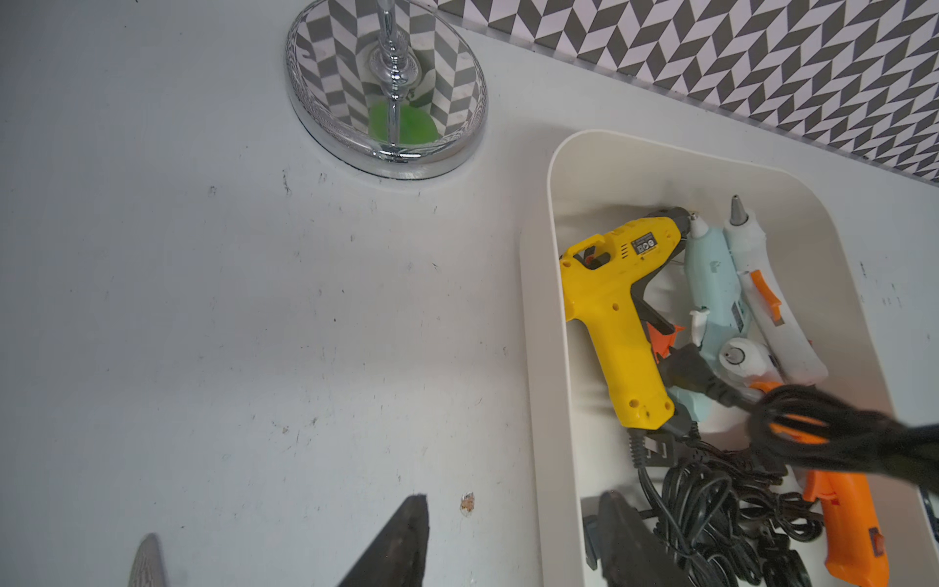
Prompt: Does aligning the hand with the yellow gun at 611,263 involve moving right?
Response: Yep

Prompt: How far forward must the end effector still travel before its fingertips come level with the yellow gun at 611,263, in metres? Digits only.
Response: 0.146

